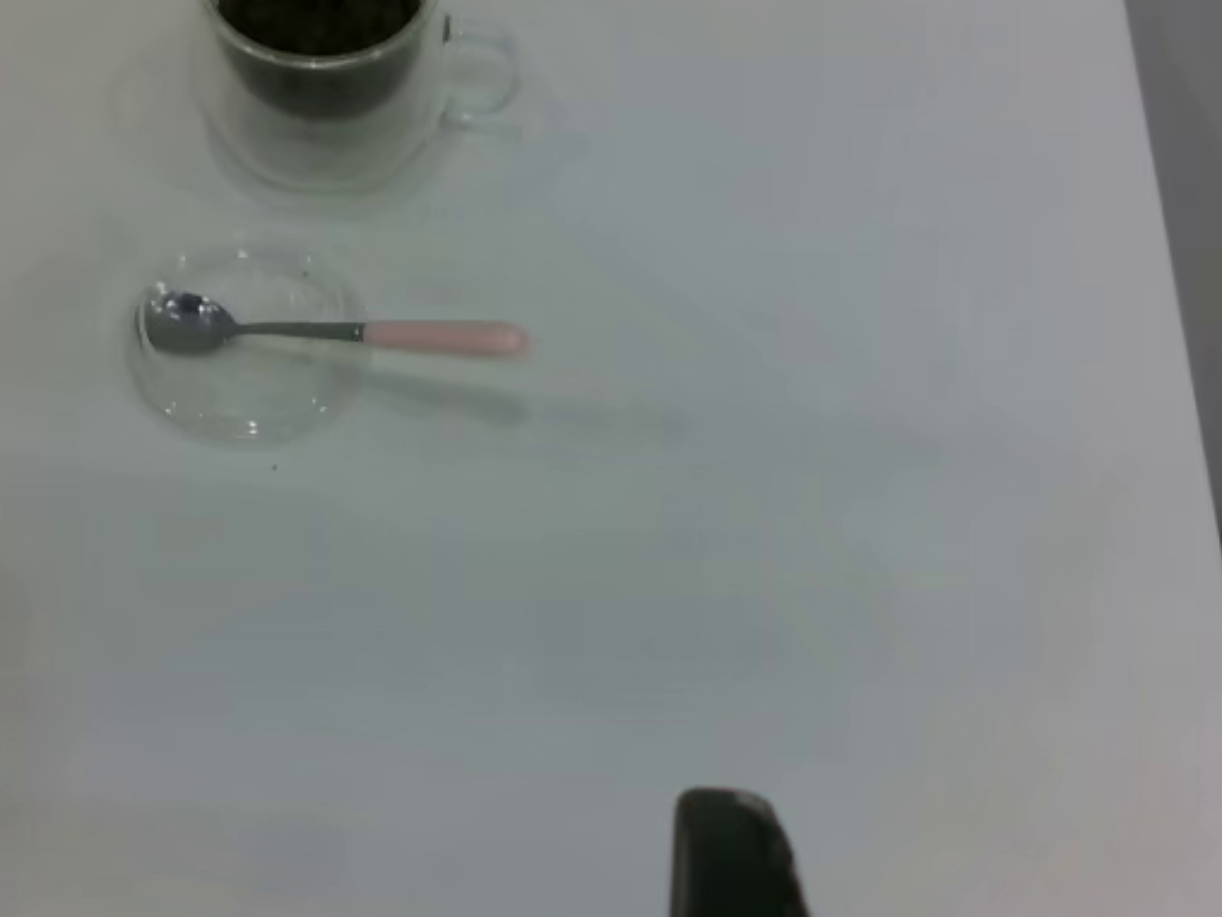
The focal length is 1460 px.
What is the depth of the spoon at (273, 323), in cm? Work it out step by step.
True size ≈ 13.4 cm
Edge pixels: (145, 323), (508, 323)
Apparent size = 508 - 145 = 363 px
Depth = focal length · true size / apparent size = 1460 · 13.4 / 363 = 53.9 cm
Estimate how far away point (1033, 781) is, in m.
0.478
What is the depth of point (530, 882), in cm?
45.6
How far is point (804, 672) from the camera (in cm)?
49.2
